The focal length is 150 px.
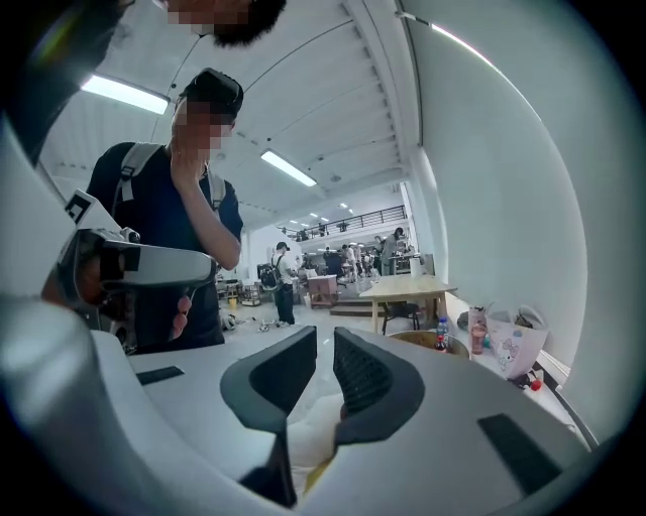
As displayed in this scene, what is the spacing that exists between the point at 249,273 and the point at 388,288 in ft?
14.225

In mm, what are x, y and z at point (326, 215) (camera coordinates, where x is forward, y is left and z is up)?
(4880, -81, 1284)

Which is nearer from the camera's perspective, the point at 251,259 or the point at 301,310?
the point at 301,310

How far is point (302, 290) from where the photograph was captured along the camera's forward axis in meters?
4.374

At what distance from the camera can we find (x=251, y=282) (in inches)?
180.44

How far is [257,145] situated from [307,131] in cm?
77.1

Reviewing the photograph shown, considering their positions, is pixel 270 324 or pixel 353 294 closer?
pixel 270 324

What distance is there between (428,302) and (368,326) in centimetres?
99.2

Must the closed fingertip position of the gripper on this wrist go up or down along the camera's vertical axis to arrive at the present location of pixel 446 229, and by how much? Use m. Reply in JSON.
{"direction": "up", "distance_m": 0.365}

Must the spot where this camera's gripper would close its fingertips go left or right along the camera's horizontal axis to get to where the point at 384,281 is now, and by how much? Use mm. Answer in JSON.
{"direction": "right", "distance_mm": 772}

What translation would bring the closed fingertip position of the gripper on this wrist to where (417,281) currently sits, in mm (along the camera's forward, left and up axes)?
(1416, -1040, -251)

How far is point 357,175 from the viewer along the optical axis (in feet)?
10.315

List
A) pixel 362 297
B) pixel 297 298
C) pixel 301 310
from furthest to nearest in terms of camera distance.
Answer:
pixel 297 298 > pixel 301 310 > pixel 362 297

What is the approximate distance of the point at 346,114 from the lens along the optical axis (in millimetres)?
1548

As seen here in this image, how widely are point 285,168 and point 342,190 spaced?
1.729m

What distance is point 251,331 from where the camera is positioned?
243.4cm

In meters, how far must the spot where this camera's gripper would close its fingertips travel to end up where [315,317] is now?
3.097

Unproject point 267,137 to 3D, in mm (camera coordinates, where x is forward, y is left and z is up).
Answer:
(1787, 799, 1669)

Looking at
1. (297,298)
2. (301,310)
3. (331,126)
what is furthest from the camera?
(297,298)

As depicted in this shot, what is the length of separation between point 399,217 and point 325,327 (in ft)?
13.836

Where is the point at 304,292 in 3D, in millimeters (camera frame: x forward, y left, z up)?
(4345, 576, -1125)

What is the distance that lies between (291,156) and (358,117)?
1.249 m

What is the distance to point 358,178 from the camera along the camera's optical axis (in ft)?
10.766

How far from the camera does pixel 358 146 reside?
2201 millimetres

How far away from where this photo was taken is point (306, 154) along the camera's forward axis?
7.552 ft

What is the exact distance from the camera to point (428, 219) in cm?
174.6
